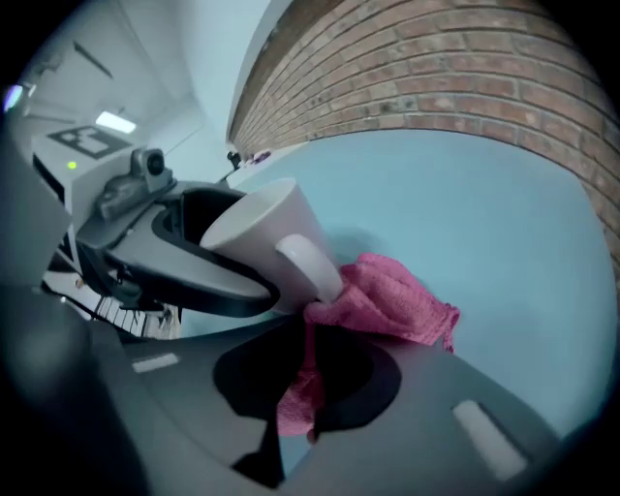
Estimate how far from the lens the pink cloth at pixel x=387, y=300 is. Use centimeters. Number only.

9.0

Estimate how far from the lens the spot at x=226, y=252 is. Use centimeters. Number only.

7.1

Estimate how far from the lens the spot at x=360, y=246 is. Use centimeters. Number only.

16.1

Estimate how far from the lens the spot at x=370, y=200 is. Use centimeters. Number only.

21.0

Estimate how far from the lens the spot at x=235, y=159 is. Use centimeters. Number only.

255.2

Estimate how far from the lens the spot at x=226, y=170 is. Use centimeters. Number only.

304.7

